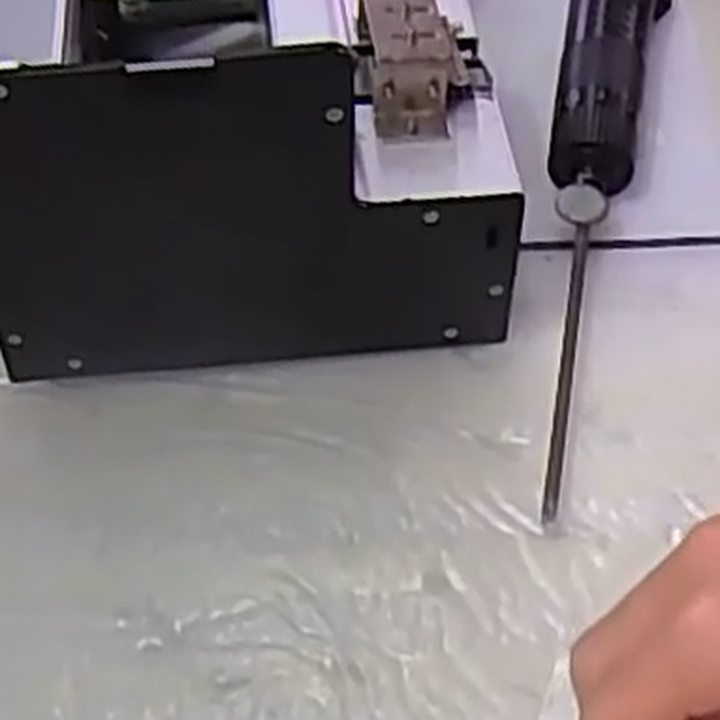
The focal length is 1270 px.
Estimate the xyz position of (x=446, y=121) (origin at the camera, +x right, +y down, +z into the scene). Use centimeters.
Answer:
(3.0, -8.2, 43.1)

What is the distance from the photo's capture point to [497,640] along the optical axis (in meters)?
0.393

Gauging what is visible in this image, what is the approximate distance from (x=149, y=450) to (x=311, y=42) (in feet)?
0.525

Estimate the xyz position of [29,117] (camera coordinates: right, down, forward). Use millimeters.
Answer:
(-96, -70, 357)

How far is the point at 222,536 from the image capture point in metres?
0.418

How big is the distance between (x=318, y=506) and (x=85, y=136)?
14.5 centimetres

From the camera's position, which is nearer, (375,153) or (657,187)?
(375,153)

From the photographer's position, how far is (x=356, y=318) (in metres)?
0.445

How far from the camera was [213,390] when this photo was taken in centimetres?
45.6

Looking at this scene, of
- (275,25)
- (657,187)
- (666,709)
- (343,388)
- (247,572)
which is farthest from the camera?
(657,187)

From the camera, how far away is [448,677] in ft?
1.267

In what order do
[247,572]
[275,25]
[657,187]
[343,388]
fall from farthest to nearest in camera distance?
1. [657,187]
2. [343,388]
3. [247,572]
4. [275,25]

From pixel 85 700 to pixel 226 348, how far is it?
12.9 cm

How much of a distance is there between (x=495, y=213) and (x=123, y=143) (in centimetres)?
12.3

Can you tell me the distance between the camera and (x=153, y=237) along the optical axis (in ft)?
1.311

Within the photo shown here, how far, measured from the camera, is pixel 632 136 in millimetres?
497

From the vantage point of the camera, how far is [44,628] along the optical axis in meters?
0.400

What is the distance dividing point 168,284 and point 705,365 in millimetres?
190

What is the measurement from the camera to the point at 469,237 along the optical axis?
0.419 m

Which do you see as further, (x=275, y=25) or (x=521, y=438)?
(x=521, y=438)

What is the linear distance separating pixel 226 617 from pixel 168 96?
16.2cm

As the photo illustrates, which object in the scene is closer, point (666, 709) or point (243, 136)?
point (666, 709)

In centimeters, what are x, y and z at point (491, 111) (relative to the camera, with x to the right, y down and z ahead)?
(4.5, -8.5, 43.2)
